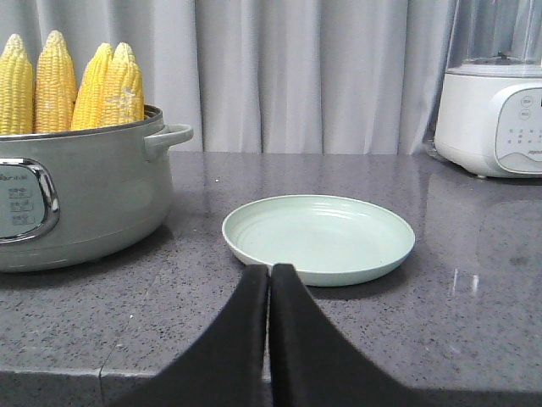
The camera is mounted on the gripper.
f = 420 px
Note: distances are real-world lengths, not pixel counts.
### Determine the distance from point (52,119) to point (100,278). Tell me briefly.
It's about 0.218 metres.

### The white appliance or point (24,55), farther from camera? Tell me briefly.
The white appliance is the more distant one.

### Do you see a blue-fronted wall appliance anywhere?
no

